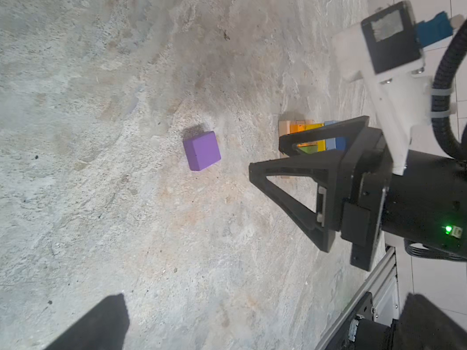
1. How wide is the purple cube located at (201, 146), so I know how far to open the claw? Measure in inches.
The width across the purple cube located at (201, 146) works out to 1.3 in.
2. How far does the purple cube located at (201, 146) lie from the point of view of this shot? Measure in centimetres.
The distance from the camera to the purple cube located at (201, 146) is 28.8 cm.
